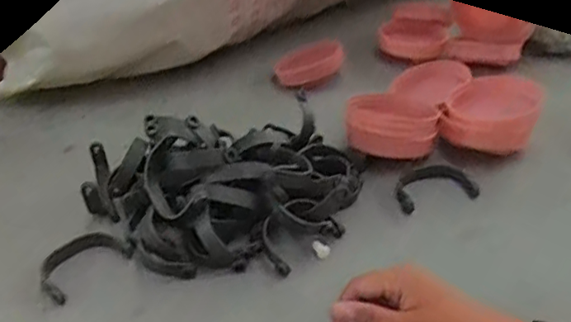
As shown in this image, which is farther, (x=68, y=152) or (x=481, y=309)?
(x=68, y=152)

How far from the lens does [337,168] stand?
58.7 centimetres

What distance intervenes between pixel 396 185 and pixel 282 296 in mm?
173

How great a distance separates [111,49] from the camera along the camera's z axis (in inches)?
29.30

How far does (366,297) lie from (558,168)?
26.2 cm

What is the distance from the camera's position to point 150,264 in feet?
1.678

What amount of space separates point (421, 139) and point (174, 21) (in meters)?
0.335

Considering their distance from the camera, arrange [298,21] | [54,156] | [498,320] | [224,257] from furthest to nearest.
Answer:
1. [298,21]
2. [54,156]
3. [224,257]
4. [498,320]

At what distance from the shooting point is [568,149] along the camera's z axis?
2.025 feet

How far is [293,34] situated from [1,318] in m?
0.621

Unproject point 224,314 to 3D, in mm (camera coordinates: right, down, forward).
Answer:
(-48, 122, 476)

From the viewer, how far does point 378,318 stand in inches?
15.64

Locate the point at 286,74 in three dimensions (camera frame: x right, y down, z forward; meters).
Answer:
(0.002, -0.128, 0.891)

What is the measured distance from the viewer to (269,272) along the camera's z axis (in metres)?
0.509

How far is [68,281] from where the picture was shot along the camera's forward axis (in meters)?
0.505

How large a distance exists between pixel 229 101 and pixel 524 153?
363 millimetres

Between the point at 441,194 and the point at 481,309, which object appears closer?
the point at 481,309

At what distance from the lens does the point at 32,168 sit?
674 millimetres

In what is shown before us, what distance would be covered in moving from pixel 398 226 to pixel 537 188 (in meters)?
0.173

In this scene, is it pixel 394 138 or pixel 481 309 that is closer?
pixel 481 309

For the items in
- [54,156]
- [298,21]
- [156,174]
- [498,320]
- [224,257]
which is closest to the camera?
[498,320]

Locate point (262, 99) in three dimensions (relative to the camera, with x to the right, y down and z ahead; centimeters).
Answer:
(-2.8, -7.7, 74.7)

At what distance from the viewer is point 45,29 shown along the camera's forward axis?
2.390ft
